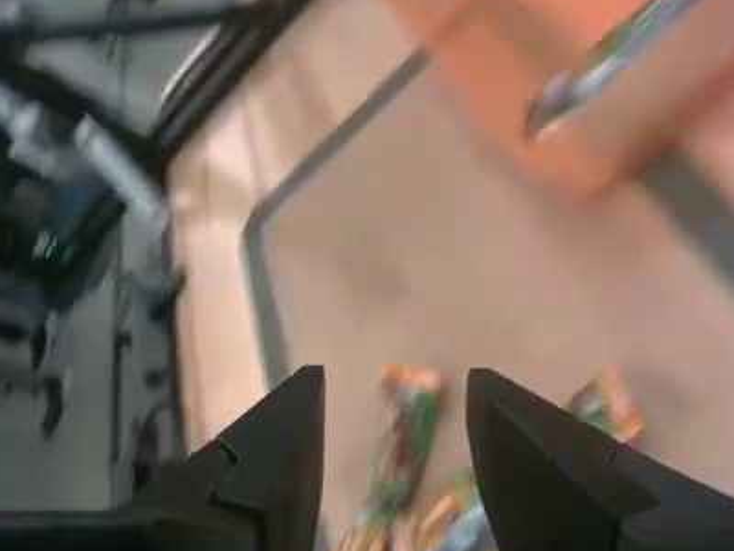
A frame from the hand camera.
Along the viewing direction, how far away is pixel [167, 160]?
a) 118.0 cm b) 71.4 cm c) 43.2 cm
b)
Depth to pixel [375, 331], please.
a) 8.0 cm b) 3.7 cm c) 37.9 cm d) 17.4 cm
c)
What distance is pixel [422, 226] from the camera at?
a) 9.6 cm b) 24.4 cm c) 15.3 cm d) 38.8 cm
d)
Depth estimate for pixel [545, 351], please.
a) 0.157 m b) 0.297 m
b)
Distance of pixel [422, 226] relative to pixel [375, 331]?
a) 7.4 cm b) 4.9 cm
a)
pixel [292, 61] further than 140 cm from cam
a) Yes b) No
b)
